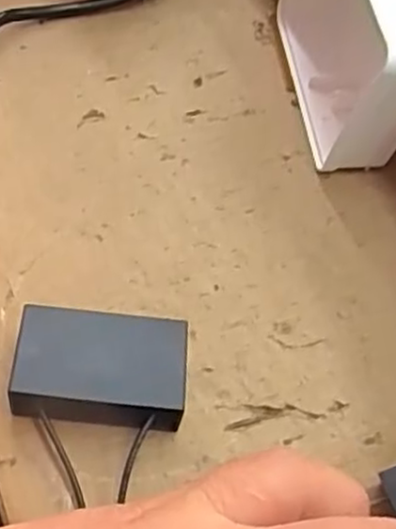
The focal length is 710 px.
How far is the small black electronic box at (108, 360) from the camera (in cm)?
20.7
